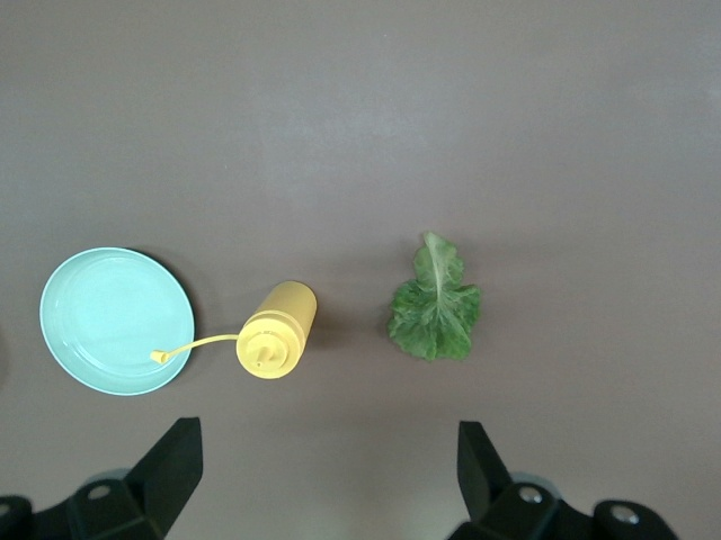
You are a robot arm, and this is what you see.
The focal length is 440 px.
Give me the depth of the mint green plate at (114, 321). In millimeters, please. Number only.
576
Tell me the distance between the camera and the green lettuce leaf at (434, 309). In millimeters, please. Number only.
554
Please determine how far apart the spot at pixel (379, 424) and the green lettuce leaf at (434, 309) are. In millimeters, please. Number only.
187
Work out whether the spot at pixel (379, 424) or the yellow squeeze bottle at (276, 333) is the more distant one.
spot at pixel (379, 424)
what is distance between the mint green plate at (114, 321) and the yellow squeeze bottle at (276, 333)
In millimeters, please. Number only.
303
Verify: the spot at pixel (450, 54) has smaller depth from the camera than the spot at pixel (73, 430).
Yes
At what distance from the camera does the spot at pixel (349, 107) appear (millimeters)? Number only.
524
Depth estimate for the spot at pixel (23, 366), please. In millimeters, please. Number only.
597
